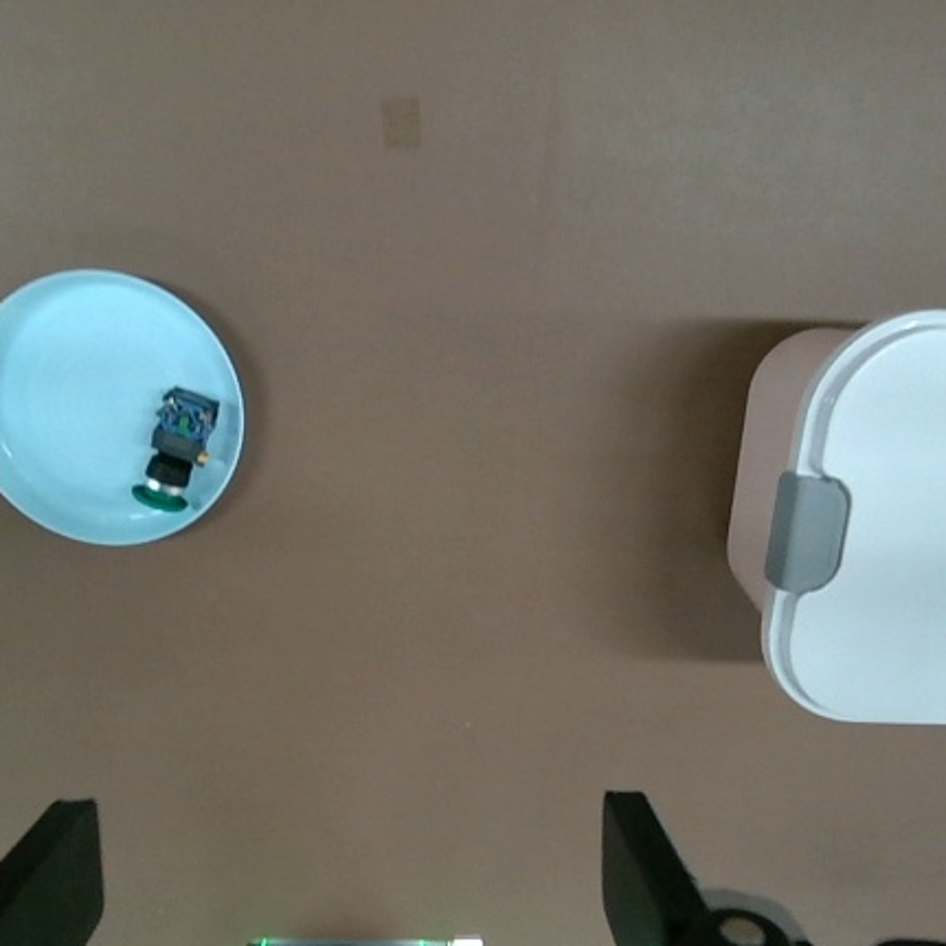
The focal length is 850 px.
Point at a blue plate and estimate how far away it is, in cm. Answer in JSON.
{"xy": [75, 358], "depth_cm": 57.1}
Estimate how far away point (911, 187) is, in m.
0.547
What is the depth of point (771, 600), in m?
0.477
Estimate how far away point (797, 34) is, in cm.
52.0
